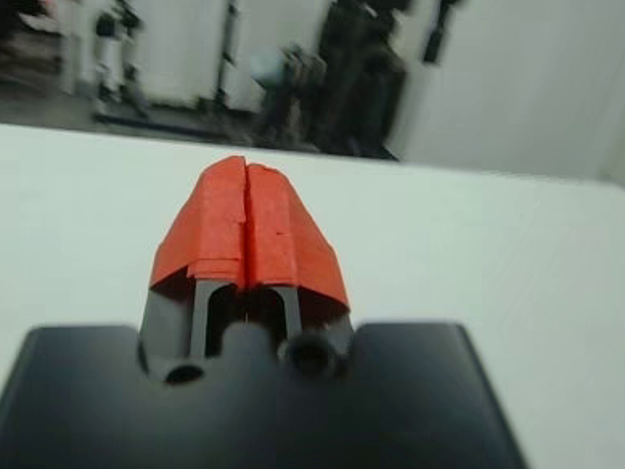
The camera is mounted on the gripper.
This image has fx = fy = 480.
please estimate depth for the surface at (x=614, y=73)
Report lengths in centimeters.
293 centimeters.
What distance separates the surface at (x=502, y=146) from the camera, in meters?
3.03 meters.
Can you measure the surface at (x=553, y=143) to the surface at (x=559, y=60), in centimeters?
48 centimeters.
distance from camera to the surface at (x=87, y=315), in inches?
11 inches.
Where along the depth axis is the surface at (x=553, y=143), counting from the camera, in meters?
3.06 meters.
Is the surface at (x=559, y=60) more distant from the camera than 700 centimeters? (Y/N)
N.
